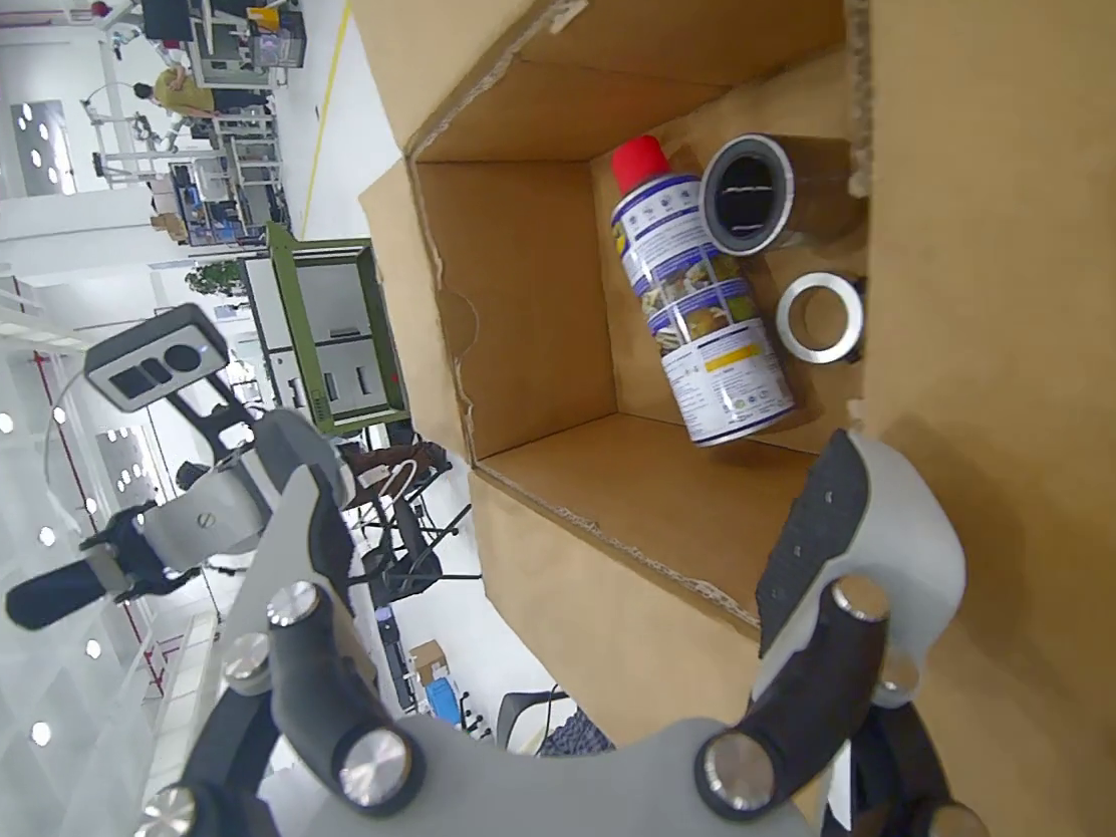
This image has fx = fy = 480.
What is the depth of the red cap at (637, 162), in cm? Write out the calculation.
Real size ≈ 3.0 cm
Opposite edges: (614, 174), (662, 150)
Size in pixels = sqrt((662 - 614)^2 + (174 - 150)^2) = 54 px
Distance from the camera = focal length * real size / size in pixels = 480 * 3.0 / 54 = 26.7 cm
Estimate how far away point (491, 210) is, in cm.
35.7
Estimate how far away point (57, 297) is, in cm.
472.5
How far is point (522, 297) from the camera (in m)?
0.382
